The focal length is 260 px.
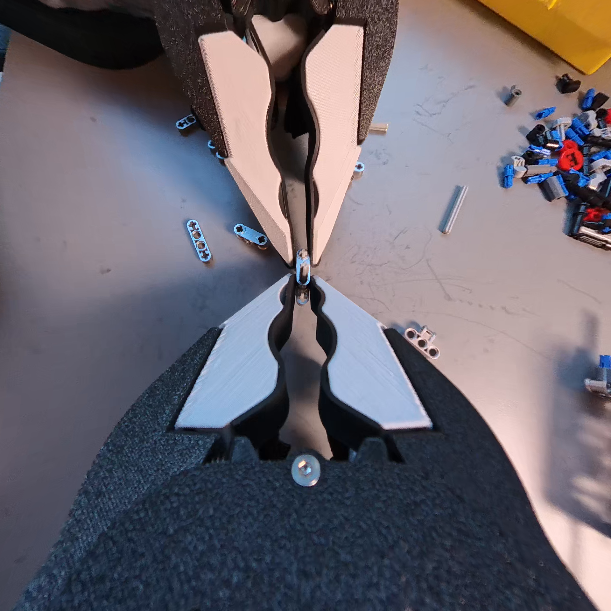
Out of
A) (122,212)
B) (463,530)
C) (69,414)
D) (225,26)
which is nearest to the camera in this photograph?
(463,530)

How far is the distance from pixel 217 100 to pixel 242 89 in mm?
11

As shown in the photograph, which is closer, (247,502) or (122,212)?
(247,502)

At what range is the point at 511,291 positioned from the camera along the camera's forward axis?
16.7 cm

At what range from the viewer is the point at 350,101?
0.372ft

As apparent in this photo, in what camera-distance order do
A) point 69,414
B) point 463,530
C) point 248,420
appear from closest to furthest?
point 463,530 < point 248,420 < point 69,414

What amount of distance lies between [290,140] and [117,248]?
0.465 feet

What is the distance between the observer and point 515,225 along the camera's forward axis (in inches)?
7.00

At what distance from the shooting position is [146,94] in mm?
195

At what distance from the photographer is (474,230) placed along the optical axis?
0.18 metres

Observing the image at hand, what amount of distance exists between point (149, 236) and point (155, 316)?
0.181 feet

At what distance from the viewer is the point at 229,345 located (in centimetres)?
8.8

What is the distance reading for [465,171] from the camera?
186 millimetres

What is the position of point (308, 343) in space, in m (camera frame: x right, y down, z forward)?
(0.002, 0.023, 0.158)

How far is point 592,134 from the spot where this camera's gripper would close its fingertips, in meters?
0.24

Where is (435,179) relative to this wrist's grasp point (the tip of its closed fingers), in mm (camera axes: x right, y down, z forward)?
(94, -76, 32)

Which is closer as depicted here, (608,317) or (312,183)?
(312,183)

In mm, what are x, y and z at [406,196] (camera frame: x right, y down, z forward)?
(72, -77, 181)

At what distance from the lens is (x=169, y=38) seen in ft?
0.32

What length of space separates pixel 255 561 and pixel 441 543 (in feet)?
0.10

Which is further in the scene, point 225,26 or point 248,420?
point 225,26

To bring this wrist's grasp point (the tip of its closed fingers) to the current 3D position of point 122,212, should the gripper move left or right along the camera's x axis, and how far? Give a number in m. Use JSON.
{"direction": "left", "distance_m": 0.124}

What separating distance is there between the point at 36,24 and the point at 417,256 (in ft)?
1.09

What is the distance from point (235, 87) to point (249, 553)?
146 millimetres

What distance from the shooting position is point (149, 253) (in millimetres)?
168

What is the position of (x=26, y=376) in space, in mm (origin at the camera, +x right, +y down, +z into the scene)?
(-162, 42, 149)

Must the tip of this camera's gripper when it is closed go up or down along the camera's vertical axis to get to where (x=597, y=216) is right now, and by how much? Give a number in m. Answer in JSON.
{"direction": "up", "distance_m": 0.047}
